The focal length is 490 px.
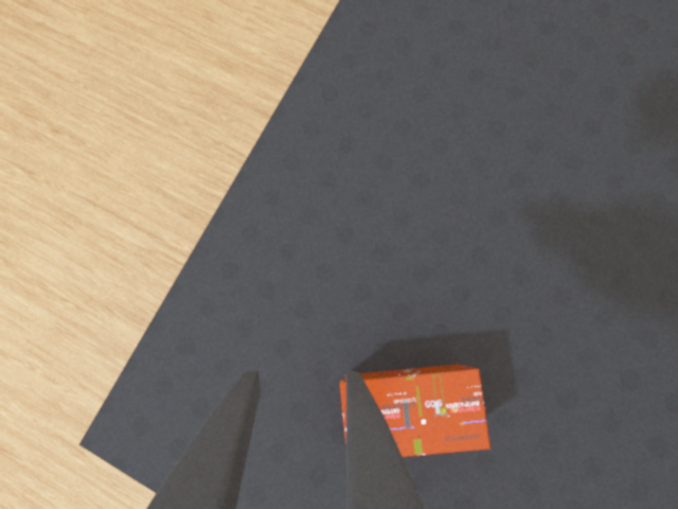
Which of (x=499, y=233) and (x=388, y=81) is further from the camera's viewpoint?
(x=388, y=81)

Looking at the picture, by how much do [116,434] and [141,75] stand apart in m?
1.205

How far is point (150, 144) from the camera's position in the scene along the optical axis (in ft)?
4.331

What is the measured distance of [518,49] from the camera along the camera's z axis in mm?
451

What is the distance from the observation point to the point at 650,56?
0.442 meters

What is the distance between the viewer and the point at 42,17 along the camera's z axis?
1.411 meters

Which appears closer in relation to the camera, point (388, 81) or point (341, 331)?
point (341, 331)

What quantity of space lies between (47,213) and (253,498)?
1190mm

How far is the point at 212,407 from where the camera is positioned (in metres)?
0.408

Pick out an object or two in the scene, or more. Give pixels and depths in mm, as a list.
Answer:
- box [430, 408]: 324 mm

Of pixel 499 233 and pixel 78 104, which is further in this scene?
pixel 78 104

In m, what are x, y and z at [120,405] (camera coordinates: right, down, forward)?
(-0.184, 0.127, 0.413)

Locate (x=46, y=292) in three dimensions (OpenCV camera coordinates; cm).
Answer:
(-75.5, 9.7, 126.2)

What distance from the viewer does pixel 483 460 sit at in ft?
1.275

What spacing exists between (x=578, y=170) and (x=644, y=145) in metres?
0.061

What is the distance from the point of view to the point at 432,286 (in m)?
0.416

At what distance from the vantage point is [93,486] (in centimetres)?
116.9

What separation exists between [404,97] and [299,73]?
0.330 ft
